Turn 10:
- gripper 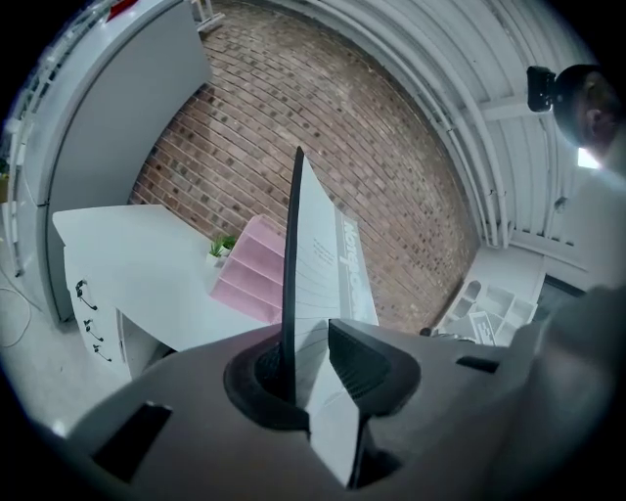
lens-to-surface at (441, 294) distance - 146.8 centimetres
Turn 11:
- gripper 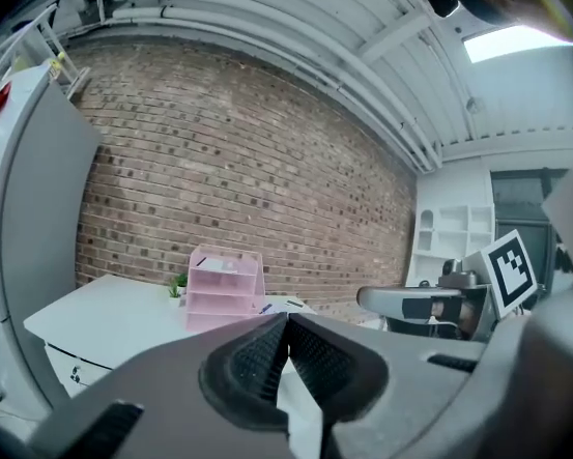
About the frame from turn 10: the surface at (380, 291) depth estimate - 111.1 centimetres
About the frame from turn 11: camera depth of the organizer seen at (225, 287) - 49.2 centimetres
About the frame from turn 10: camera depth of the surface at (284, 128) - 63.8 centimetres
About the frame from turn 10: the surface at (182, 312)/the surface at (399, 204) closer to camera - The surface at (182, 312)
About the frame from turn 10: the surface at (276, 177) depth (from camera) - 70.2 centimetres
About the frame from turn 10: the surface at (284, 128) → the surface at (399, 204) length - 87.6 centimetres
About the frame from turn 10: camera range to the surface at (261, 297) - 42.4 centimetres
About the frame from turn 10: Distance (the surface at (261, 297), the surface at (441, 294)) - 207.5 centimetres
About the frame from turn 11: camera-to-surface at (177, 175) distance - 72.1 centimetres
